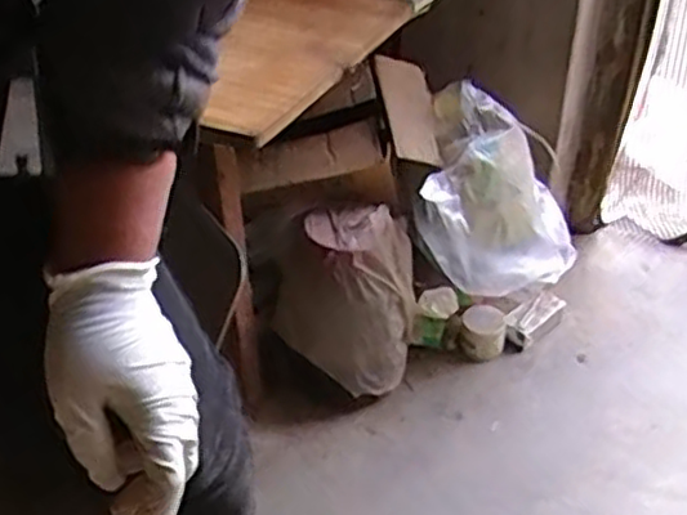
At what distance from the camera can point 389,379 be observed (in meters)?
1.225

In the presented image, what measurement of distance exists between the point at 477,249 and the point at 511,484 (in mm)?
320

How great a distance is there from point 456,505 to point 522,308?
1.176ft

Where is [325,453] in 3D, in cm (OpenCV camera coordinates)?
(-2.5, 27.2, 116.9)

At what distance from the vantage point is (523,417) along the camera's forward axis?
1.221m

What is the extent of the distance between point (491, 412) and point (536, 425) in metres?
0.066

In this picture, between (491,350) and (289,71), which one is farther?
(491,350)

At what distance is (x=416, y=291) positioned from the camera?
1.225 m

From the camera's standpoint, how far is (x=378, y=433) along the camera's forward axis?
47.29 inches

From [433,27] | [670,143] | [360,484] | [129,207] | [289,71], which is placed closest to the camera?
[129,207]

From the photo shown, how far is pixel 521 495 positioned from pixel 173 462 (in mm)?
774

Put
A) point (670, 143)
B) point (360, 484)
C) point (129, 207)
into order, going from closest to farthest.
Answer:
1. point (129, 207)
2. point (360, 484)
3. point (670, 143)

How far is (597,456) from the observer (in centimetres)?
116.9

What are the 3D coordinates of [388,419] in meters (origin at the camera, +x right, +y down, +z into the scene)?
(0.065, 0.233, 1.215)

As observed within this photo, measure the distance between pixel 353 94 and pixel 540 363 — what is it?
0.515 metres

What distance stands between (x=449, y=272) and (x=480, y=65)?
1.052ft

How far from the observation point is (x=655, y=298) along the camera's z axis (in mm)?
1432

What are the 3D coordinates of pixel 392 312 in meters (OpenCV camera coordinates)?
(0.066, 0.073, 1.133)

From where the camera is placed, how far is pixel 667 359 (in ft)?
4.348

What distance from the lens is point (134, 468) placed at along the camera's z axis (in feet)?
1.519

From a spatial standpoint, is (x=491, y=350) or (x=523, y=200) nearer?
(x=523, y=200)

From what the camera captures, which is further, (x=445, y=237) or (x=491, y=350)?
(x=491, y=350)

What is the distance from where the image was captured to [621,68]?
51.45 inches
